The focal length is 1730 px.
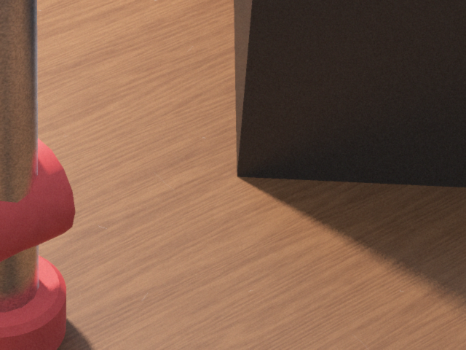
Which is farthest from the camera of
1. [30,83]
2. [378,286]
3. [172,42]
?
[172,42]

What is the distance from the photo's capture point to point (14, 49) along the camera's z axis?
85.4cm

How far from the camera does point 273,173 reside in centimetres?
112.2

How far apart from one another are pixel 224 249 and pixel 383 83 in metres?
0.143

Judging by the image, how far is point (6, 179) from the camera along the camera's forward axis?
902 millimetres

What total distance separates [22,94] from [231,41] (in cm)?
39.1

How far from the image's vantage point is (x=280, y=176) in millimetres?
1124

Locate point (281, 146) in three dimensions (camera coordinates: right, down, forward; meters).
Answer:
(0.031, -0.018, 1.109)

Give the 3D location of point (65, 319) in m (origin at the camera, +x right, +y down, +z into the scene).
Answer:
(-0.095, 0.082, 0.988)

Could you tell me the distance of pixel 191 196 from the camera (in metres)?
1.104

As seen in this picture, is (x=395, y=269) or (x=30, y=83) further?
(x=395, y=269)

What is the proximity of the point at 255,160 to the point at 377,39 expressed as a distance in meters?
0.118

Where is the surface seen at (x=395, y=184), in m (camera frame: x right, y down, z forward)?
(0.106, 0.006, 1.128)

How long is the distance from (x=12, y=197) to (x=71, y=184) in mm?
196

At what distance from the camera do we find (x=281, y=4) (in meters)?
1.043

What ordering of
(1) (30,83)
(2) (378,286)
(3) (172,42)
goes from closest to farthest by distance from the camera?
1. (1) (30,83)
2. (2) (378,286)
3. (3) (172,42)

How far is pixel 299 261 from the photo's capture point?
1.062m

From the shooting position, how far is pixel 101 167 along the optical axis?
112.2 cm

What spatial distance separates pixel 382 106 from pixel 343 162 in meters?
0.050

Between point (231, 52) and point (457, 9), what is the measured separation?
234 mm

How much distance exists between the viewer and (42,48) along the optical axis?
122.4 cm

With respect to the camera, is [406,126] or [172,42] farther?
[172,42]
